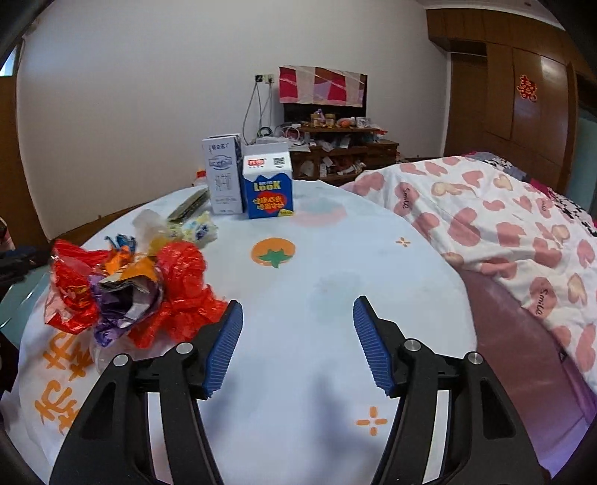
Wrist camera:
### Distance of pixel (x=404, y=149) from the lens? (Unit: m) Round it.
2.8

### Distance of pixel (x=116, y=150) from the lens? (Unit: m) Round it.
1.4

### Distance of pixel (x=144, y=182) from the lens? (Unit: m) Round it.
1.7

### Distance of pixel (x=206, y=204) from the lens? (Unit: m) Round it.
0.4

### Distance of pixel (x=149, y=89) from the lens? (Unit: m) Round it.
1.3

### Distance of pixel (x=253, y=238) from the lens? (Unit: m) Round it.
0.3

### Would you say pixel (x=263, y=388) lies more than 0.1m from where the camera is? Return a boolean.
true

